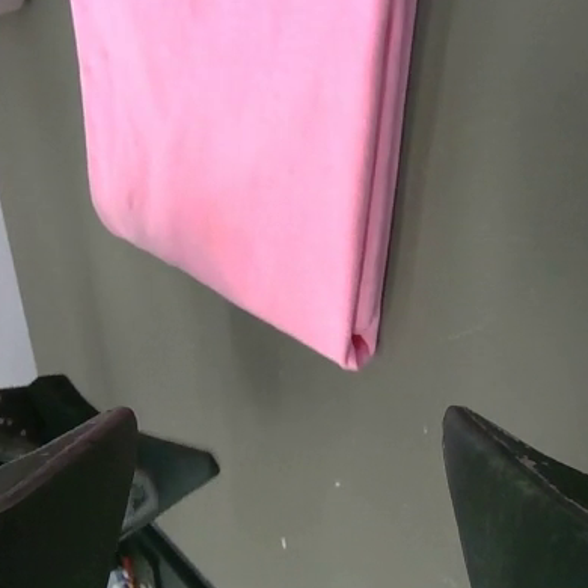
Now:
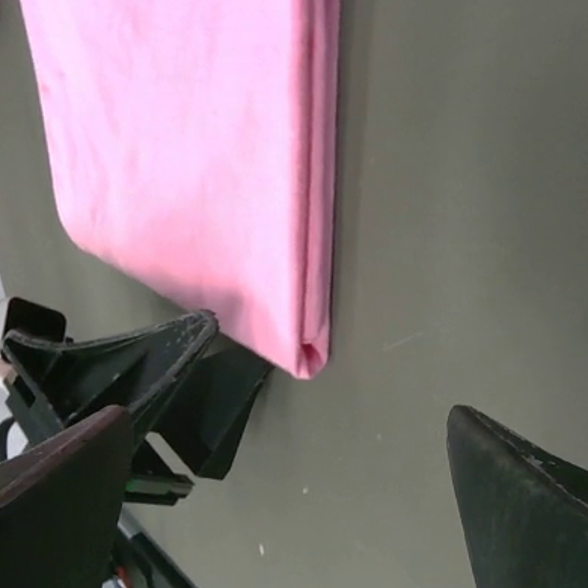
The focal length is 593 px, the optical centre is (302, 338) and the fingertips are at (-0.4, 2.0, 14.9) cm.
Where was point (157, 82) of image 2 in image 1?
[214, 63]
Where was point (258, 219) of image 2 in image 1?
[316, 205]
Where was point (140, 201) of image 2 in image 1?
[185, 186]
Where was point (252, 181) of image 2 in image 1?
[313, 167]
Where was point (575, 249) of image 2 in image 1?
out of view
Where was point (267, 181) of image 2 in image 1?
[329, 166]
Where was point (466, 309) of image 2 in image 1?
[532, 302]
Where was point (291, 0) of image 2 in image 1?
out of view
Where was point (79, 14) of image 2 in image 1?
out of view
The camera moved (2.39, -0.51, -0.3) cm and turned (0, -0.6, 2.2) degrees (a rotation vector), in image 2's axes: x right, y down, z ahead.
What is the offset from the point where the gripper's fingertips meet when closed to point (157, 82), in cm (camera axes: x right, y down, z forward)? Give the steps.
In image 1: (214, 63)
Lens distortion: small
With the camera's turn undone = (214, 63) rotated by (0, 0.6, -2.2) degrees = (210, 67)
Parallax in x = 210 - 157 = 53 px
Pixels from centre = 210 - 302 = -92 px
Depth = (focal length * move right - pixels from centre * move ahead) / parallax = (593 * 2.39 - (-92) * (-0.3)) / 53 = (1417.27 - 27.6) / 53 = 1389.67 / 53 = 26.2 cm
Right of the camera = (x - centre x) * depth / focal length = (157 - 302) * 26.2 / 593 = -6.4 cm
Down from the camera = (y - centre y) * depth / focal length = (82 - 338) * 26.2 / 593 = -11.3 cm
From the fingertips = (right, down, depth) - fingertips = (-6.4, -11.3, 26.2) - (-0.4, 2.0, 14.9) = (-6.0, -13.3, 11.3) cm
Between the fingers? no
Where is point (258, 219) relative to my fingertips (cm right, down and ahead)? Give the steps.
In image 1: (316, 205)
Lens distortion: small
With the camera's turn undone = (316, 205) rotated by (0, 0.6, -2.2) degrees = (317, 204)
Parallax in x = 317 - 258 = 59 px
Pixels from centre = 317 - 302 = 15 px
Depth = (focal length * move right - pixels from centre * move ahead) / parallax = (593 * 2.39 - 15 * (-0.3)) / 59 = (1417.27 - (-4.5)) / 59 = 1421.77 / 59 = 24.1 cm
Right of the camera = (x - centre x) * depth / focal length = (258 - 302) * 24.1 / 593 = -1.8 cm
Down from the camera = (y - centre y) * depth / focal length = (219 - 338) * 24.1 / 593 = -4.8 cm
From the fingertips = (right, down, depth) - fingertips = (-1.8, -4.8, 24.1) - (-0.4, 2.0, 14.9) = (-1.4, -6.8, 9.2) cm
Between the fingers? no
